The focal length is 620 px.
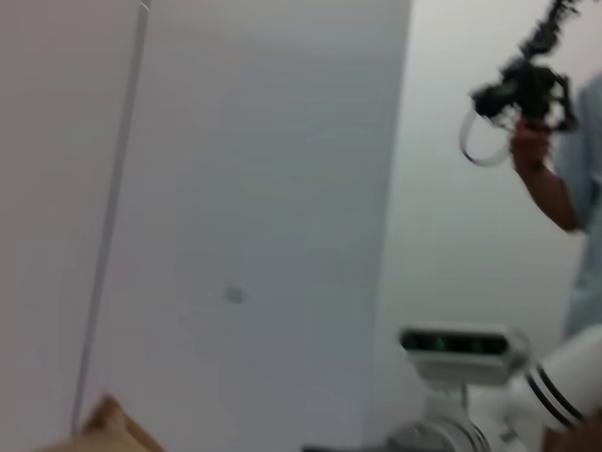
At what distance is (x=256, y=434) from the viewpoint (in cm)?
85.5

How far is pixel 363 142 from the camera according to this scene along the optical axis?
0.871 meters

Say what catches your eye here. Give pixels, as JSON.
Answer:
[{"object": "person", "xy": [591, 181]}]

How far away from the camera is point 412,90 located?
4.942ft

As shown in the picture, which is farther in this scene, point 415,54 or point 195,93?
point 415,54

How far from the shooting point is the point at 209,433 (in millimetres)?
868

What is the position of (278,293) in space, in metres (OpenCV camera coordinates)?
(-0.032, 0.095, 0.872)

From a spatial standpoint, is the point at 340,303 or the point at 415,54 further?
the point at 415,54

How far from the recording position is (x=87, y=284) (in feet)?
2.958

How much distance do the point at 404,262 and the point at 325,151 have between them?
0.672m

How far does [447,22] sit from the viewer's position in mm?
1497

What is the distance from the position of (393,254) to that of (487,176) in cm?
28.9

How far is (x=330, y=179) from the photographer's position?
0.875 metres

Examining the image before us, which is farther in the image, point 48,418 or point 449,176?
point 449,176

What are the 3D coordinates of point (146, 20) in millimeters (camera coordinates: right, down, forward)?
(-237, -316, 958)

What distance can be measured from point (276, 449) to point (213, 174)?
399 millimetres

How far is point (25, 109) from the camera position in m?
0.709

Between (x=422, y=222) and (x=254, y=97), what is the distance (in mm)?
701
